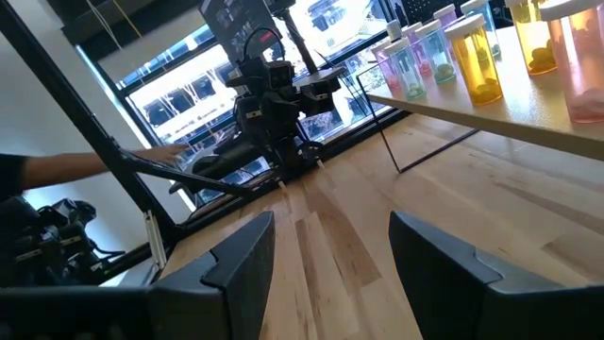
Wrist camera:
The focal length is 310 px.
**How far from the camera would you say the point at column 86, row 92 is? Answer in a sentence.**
From the viewpoint of this photo, the point at column 86, row 92 is 310.5 cm away.

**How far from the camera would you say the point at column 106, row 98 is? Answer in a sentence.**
From the viewpoint of this photo, the point at column 106, row 98 is 317.9 cm away.

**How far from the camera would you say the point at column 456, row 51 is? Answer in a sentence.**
From the viewpoint of this photo, the point at column 456, row 51 is 22.7 cm away.

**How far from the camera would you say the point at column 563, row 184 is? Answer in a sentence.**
From the viewpoint of this photo, the point at column 563, row 184 is 33.0 cm away.

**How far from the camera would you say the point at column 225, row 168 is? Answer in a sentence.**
From the viewpoint of this photo, the point at column 225, row 168 is 111.5 cm away.

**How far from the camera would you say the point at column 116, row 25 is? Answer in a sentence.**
From the viewpoint of this photo, the point at column 116, row 25 is 315.2 cm away.

